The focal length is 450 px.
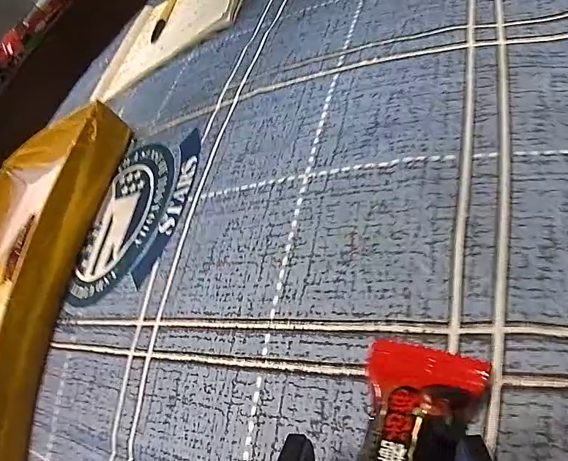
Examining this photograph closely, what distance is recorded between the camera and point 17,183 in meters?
0.451

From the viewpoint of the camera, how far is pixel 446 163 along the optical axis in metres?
0.161

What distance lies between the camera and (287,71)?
0.838ft

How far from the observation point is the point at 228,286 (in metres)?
0.192

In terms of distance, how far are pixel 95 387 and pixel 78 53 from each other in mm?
1363

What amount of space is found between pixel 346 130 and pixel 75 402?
202mm

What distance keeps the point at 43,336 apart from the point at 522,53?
0.311 meters

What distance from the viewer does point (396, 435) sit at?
0.112 meters

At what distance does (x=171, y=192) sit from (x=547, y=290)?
0.668 feet

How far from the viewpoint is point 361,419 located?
13.0cm

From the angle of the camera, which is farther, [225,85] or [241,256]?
[225,85]

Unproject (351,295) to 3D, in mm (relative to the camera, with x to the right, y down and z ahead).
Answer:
(24, 23, 155)

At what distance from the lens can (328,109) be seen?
216 mm

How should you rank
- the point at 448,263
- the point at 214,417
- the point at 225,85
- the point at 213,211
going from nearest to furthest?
the point at 448,263 → the point at 214,417 → the point at 213,211 → the point at 225,85

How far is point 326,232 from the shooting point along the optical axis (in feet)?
0.578

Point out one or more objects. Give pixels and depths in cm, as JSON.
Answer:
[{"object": "red snack packet", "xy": [416, 458], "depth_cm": 10.7}]

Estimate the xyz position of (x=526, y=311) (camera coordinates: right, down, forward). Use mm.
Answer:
(71, 22, 117)

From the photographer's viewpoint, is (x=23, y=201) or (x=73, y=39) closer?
(x=23, y=201)
